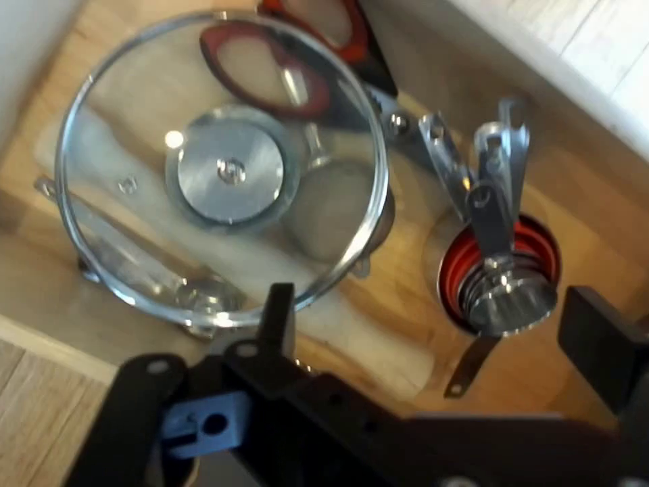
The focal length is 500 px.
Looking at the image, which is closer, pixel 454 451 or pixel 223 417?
pixel 454 451

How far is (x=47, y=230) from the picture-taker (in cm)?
32.0

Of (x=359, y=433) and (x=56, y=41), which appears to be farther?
(x=56, y=41)

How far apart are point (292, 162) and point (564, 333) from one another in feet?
0.574

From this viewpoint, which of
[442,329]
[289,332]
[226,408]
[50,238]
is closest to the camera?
[226,408]

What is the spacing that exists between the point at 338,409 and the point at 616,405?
0.086 meters

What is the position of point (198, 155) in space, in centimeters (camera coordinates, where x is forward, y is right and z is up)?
(27.8, -7.0, 4.9)

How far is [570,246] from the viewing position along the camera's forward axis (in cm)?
35.8

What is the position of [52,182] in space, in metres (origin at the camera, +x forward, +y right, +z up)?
(0.304, -0.165, 0.037)

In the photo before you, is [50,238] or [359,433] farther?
[50,238]

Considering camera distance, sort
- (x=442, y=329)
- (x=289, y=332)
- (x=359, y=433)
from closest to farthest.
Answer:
(x=359, y=433), (x=289, y=332), (x=442, y=329)

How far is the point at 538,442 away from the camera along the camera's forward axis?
0.288 feet

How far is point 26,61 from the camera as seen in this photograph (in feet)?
0.896

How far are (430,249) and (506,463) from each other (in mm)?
254

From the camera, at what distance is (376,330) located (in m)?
0.336

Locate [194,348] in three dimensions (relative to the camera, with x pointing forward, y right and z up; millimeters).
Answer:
(330, -86, -69)

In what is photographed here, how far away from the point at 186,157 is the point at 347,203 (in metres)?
0.094

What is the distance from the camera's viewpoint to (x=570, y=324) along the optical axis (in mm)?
152

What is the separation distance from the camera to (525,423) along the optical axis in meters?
0.093

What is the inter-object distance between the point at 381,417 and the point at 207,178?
8.52 inches

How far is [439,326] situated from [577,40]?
224 mm

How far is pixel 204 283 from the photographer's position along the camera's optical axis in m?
0.312

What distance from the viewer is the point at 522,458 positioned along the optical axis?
8.4cm
